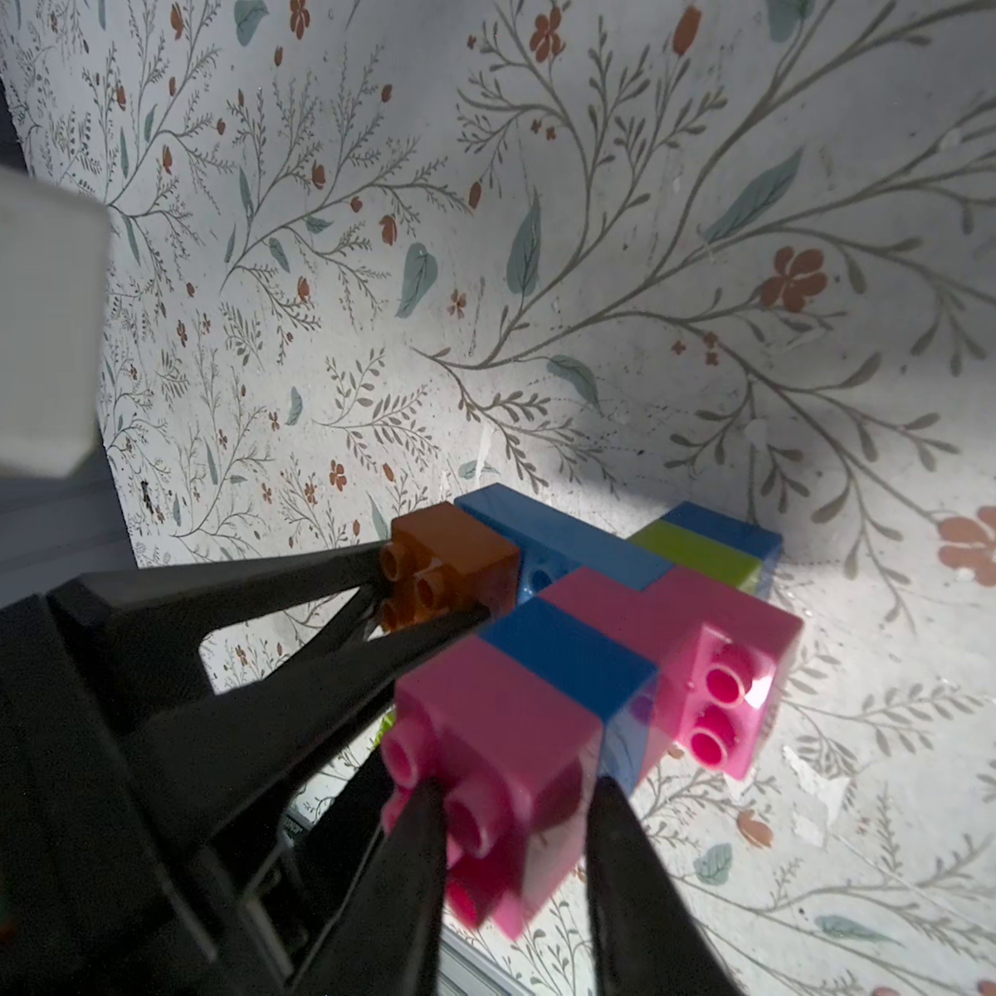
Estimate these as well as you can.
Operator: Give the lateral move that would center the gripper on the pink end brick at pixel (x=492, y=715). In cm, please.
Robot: 0.6 cm to the left
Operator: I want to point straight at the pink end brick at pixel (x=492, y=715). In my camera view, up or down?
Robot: up
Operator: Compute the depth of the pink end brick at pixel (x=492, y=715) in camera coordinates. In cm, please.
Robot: 9.2 cm
